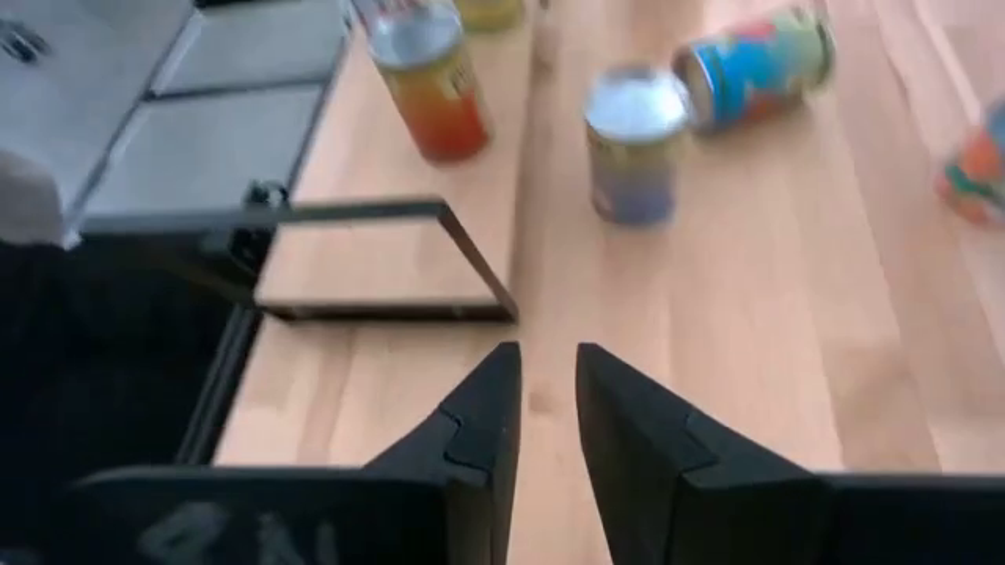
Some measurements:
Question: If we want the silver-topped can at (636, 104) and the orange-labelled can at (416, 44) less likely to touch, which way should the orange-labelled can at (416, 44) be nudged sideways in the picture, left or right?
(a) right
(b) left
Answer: (b) left

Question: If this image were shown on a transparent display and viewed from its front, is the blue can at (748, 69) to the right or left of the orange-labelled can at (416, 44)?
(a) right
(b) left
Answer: (a) right

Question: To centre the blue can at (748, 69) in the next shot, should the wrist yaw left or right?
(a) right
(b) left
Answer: (a) right

